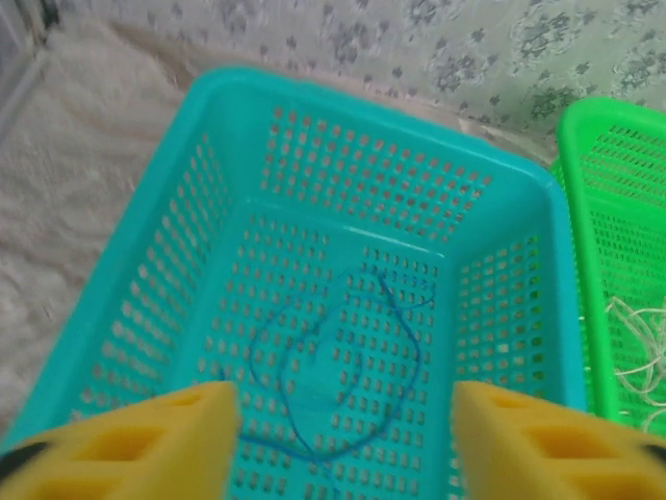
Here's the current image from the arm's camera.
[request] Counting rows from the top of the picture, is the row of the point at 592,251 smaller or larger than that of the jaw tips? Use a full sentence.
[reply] The row number is smaller for the point at 592,251.
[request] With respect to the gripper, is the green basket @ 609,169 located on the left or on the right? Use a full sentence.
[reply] Compared with the jaws, the green basket @ 609,169 is off to the right.
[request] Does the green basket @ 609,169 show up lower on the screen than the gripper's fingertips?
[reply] No.
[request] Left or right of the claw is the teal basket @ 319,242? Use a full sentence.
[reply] Relative to the gripper, the teal basket @ 319,242 is on the left.
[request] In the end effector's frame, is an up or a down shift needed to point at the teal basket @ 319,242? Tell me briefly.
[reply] It's down.
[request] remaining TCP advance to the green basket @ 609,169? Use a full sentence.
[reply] Looking down the gripper's axis, the fingertips are behind the green basket @ 609,169 by 33.6 centimetres.
